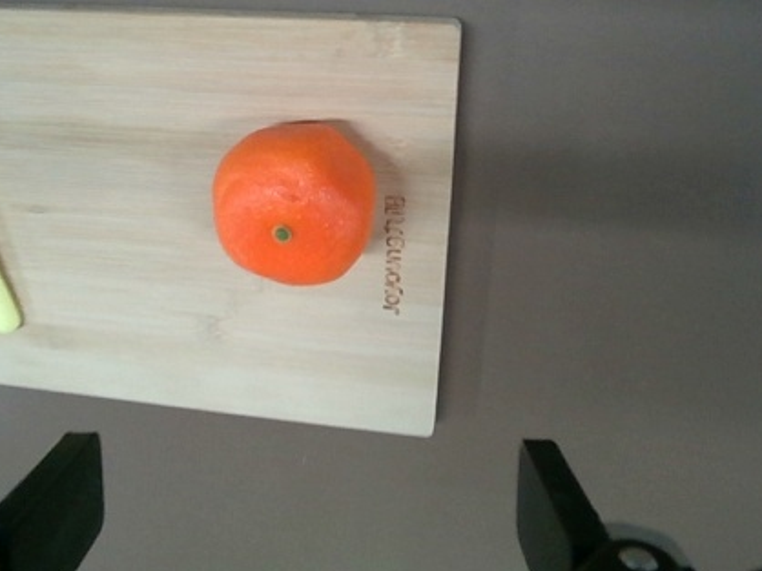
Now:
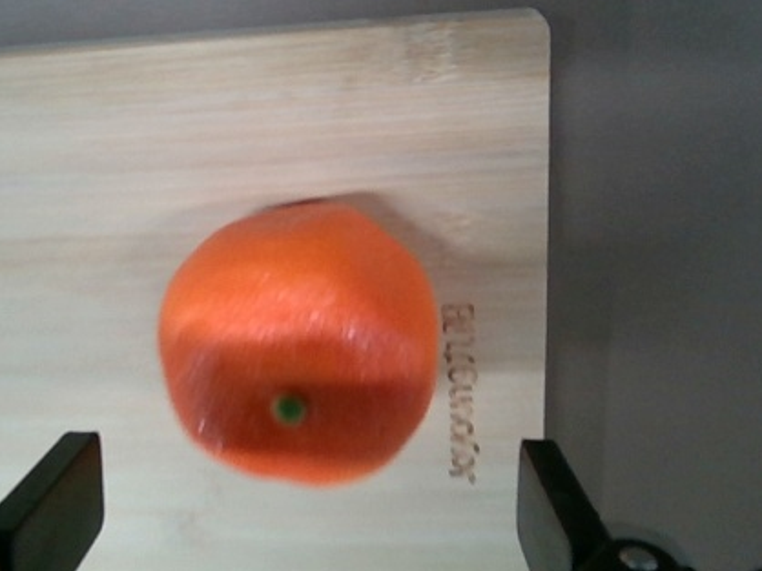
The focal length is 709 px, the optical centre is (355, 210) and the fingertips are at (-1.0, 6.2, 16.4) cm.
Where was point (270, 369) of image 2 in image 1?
[274, 212]
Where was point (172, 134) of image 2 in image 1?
[229, 71]
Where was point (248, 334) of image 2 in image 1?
[263, 190]
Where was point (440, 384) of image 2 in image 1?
[380, 244]
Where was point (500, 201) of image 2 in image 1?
[424, 134]
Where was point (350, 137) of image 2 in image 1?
[337, 85]
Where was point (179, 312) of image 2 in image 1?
[225, 176]
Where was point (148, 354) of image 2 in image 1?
[200, 208]
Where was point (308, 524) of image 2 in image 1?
[289, 331]
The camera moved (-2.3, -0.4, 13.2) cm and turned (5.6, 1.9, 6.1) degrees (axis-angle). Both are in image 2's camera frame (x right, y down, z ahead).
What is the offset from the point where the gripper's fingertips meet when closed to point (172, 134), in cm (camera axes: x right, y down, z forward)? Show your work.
Match in image 1: (229, 71)
Lens distortion: small
Corrected for the turn = (229, 71) rotated by (-5.6, -1.9, -6.1) degrees = (196, 156)
Parallax in x = 196 - 172 = 24 px
Pixels from centre = 196 - 355 = -159 px
Depth = (focal length * move right - pixels from centre * move ahead) / parallax = (709 * (-2.3) - (-159) * 13.2) / 24 = (-1630.7 - (-2098.8)) / 24 = 468.1 / 24 = 19.5 cm
Right of the camera = (x - centre x) * depth / focal length = (172 - 355) * 19.5 / 709 = -5.0 cm
Down from the camera = (y - centre y) * depth / focal length = (134 - 210) * 19.5 / 709 = -2.1 cm
From the fingertips = (right, down, depth) - fingertips = (-5.0, -2.1, 19.5) - (-1.0, 6.2, 16.4) = (-4.0, -8.3, 3.1) cm
Between the fingers? no
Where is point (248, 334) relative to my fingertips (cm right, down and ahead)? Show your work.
Match in image 1: (263, 190)
Lens distortion: small
Corrected for the turn = (263, 190) rotated by (-5.6, -1.9, -6.1) degrees = (241, 271)
Parallax in y = 271 - 334 = -63 px
Pixels from centre = 271 - 210 = 61 px
Depth = (focal length * move down - pixels from centre * move ahead) / parallax = (709 * (-0.4) - 61 * 13.2) / (-63) = (-283.6 - 805.2) / (-63) = -1088.8 / (-63) = 17.3 cm
Right of the camera = (x - centre x) * depth / focal length = (248 - 355) * 17.3 / 709 = -2.6 cm
Down from the camera = (y - centre y) * depth / focal length = (334 - 210) * 17.3 / 709 = 3.0 cm
From the fingertips = (right, down, depth) - fingertips = (-2.6, 3.0, 17.3) - (-1.0, 6.2, 16.4) = (-1.6, -3.2, 0.9) cm
Between the fingers? no
